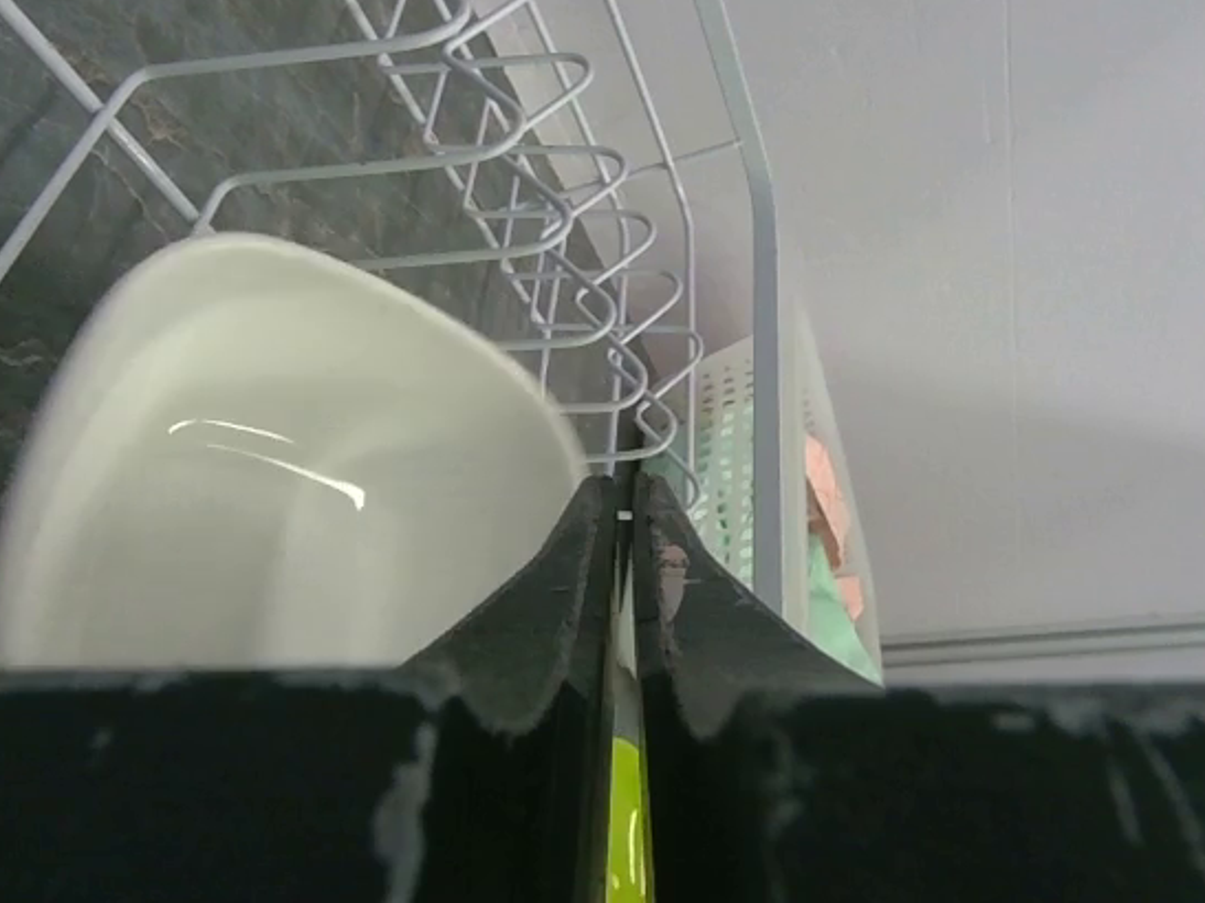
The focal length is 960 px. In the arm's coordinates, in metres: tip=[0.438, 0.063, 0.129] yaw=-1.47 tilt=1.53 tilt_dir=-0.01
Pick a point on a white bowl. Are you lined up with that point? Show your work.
White bowl: pixel (203, 527)
Where the gripper would land if it went straight down: (184, 566)
Gap right in the picture ≈ 0.001 m
Gap up in the picture ≈ 0.007 m
Picture right, in the arm's axes = (cos(yaw), sin(yaw)) = (cos(-1.47), sin(-1.47)) = (0.101, -0.995)
Picture up, in the arm's axes = (-sin(yaw), cos(yaw)) = (0.995, 0.101)
Move = gap right * picture right + gap up * picture up = 0.001 * (0.101, -0.995) + 0.007 * (0.995, 0.101) = (0.007, 0.000) m
New position = tip + move = (0.438, 0.063) + (0.007, 0.000) = (0.445, 0.063) m
Distance to move = sqrt(0.007^2 + 0.000^2) = 0.007 m
Lined up (within 0.02 m)? 0.007 < 0.02, so yes
